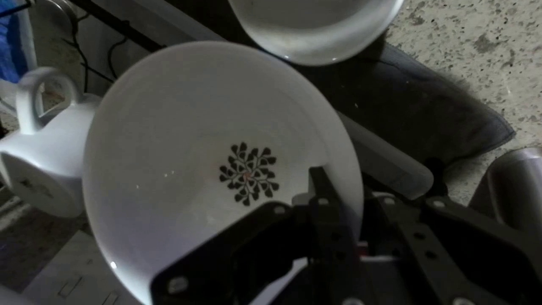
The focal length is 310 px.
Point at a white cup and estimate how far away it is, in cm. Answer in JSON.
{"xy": [51, 156], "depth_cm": 27.8}
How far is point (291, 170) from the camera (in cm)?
18.7
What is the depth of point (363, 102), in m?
0.313
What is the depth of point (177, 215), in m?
0.196
